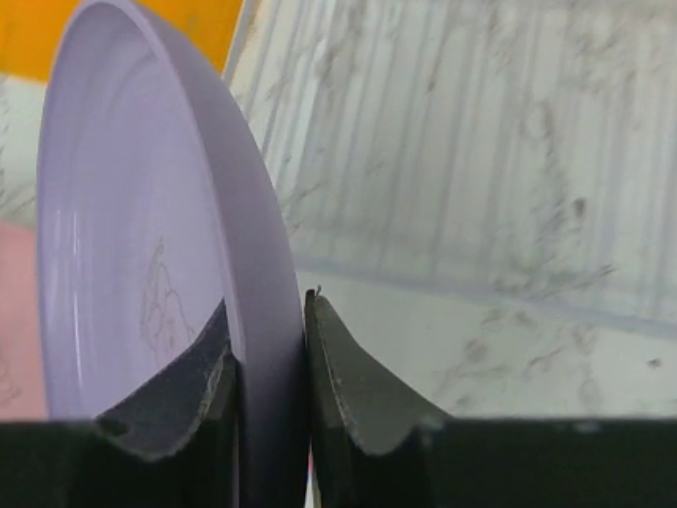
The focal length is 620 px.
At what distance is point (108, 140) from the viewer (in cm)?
21.0

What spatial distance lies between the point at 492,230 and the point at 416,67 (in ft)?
0.396

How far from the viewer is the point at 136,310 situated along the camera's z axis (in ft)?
0.726

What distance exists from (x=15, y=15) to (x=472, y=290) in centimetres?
41.0

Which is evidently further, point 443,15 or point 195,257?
point 443,15

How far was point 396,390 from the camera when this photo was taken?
3.61 inches

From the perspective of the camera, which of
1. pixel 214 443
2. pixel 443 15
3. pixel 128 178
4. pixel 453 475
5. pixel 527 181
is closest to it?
pixel 453 475

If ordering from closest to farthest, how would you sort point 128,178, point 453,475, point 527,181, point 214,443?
point 453,475 < point 214,443 < point 128,178 < point 527,181

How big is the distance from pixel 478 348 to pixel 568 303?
59 mm

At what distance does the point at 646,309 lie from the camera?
0.368m

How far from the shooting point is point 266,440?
10.1 cm

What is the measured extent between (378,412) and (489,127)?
1.137 feet

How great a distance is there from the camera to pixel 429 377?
0.376 m

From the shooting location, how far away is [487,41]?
41.1cm

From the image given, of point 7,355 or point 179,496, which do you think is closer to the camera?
point 179,496

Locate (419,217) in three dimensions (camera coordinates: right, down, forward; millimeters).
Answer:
(51, -23, 395)

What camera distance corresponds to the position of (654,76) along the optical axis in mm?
393

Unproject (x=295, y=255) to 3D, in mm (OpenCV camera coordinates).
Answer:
(-29, 1, 400)

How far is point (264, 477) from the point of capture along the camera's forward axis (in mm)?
100

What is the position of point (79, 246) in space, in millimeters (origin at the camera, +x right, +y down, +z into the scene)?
(-105, -3, 243)

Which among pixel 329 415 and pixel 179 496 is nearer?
pixel 179 496

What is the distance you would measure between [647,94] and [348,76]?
7.35 inches

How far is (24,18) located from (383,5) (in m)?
0.285
